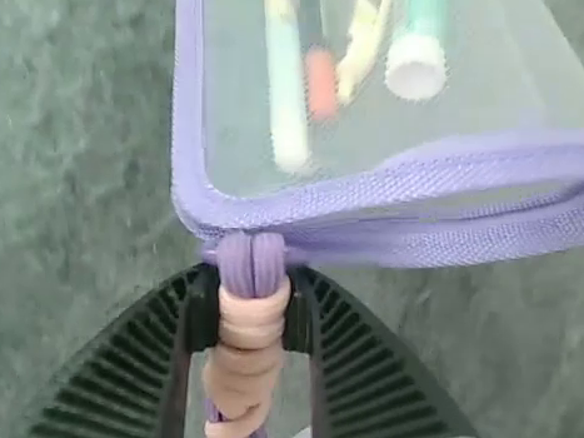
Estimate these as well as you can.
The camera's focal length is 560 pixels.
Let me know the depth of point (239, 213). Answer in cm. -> 13.6 cm
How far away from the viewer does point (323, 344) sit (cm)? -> 10.7 cm
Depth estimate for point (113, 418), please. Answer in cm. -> 8.6 cm
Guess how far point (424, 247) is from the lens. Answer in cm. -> 15.4 cm
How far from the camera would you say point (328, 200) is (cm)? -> 13.2 cm
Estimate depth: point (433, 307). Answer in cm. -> 23.9 cm
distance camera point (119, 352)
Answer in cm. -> 9.9 cm
